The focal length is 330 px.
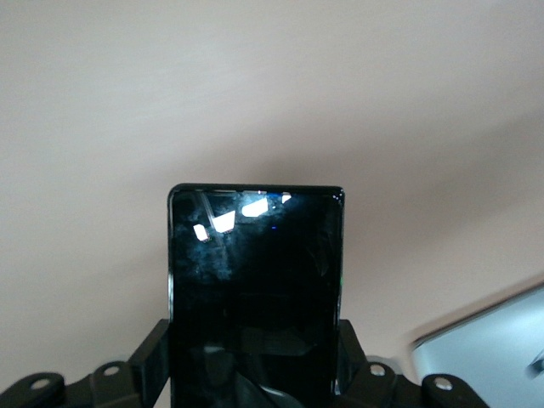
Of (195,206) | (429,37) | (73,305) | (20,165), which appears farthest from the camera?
(73,305)

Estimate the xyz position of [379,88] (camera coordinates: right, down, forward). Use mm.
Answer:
(103, -116, 321)

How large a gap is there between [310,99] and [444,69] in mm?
139

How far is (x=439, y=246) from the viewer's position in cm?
38.0

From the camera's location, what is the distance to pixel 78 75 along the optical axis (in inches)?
11.00

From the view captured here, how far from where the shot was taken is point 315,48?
0.302 m

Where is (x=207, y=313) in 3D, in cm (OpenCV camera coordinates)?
(-2.7, 4.3, 13.4)

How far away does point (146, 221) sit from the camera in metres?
0.322

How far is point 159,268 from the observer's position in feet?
1.106

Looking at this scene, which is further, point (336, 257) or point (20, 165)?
point (20, 165)

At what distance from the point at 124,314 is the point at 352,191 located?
0.272 m

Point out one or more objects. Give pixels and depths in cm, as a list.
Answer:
- long slim black phone (255, 297): 13.2 cm

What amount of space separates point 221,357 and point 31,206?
0.272 meters

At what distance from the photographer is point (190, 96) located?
0.298m

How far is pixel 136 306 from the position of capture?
1.131 feet

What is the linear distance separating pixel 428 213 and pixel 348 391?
31.0 centimetres

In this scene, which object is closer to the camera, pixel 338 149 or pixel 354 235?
pixel 338 149

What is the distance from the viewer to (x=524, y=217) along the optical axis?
38.6 centimetres
